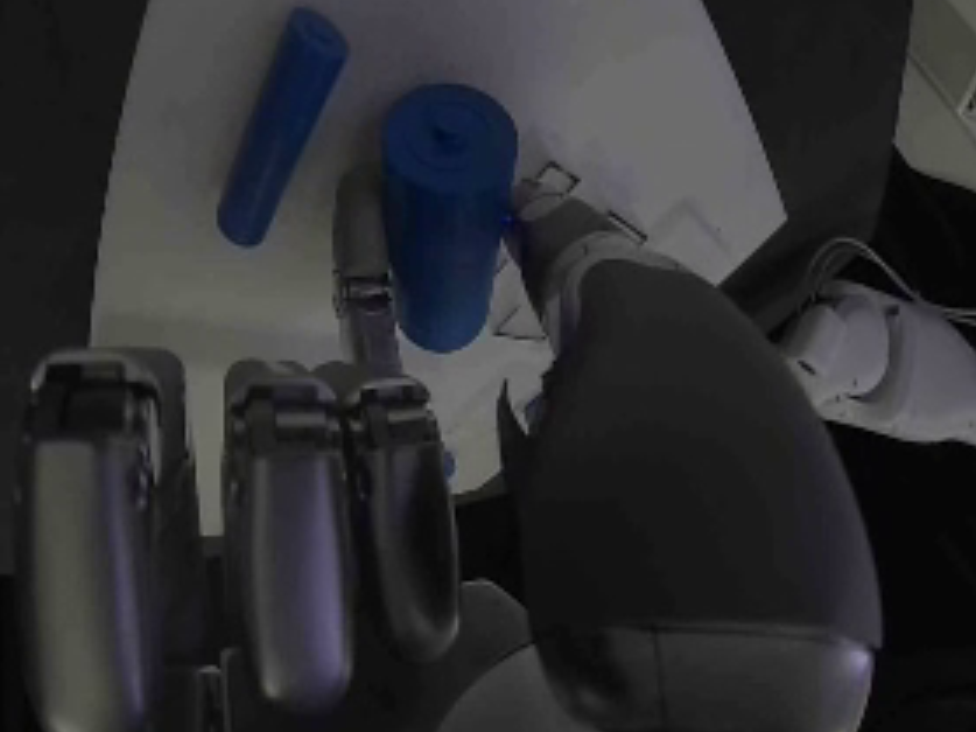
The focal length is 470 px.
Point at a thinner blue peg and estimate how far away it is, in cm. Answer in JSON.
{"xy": [278, 120], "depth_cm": 9.6}
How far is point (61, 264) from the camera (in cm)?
11.2
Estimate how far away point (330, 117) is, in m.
0.118
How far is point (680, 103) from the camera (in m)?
0.170
